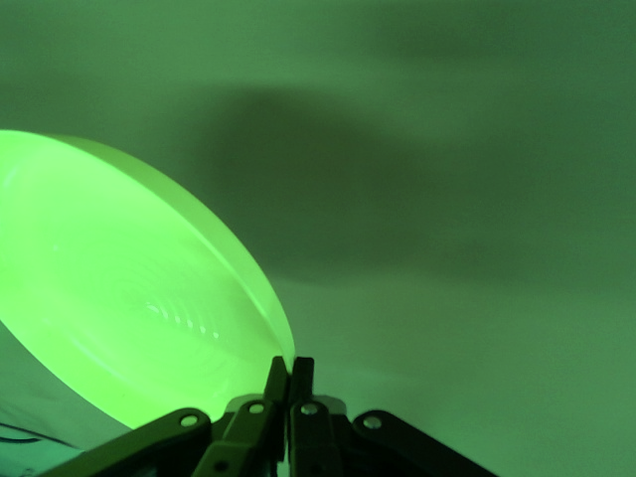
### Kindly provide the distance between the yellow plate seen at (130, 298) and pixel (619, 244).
The yellow plate seen at (130, 298) and pixel (619, 244) are 13.9in apart.

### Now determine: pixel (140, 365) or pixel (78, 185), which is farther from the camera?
Of pixel (140, 365) and pixel (78, 185), the one sitting further away is pixel (140, 365).

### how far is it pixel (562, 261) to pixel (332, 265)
Going straight from pixel (562, 261) to pixel (332, 265) covers 8.0in.

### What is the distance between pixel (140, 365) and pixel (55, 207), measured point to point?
From pixel (140, 365) to pixel (55, 207) it is 3.7in.

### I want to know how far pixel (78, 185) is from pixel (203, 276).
The estimated distance from pixel (203, 276) to pixel (78, 185) is 2.3in.

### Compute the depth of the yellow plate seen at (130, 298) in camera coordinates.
The camera is separated from the yellow plate seen at (130, 298) by 7.1in.

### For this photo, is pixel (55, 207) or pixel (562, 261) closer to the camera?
Looking at pixel (55, 207) and pixel (562, 261), the camera sits closer to pixel (55, 207).

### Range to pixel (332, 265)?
The z-distance from the camera to pixel (332, 265) is 15.1in.

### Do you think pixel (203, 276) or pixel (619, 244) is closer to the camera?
Weighing pixel (203, 276) against pixel (619, 244) for camera distance, the nearer is pixel (203, 276).

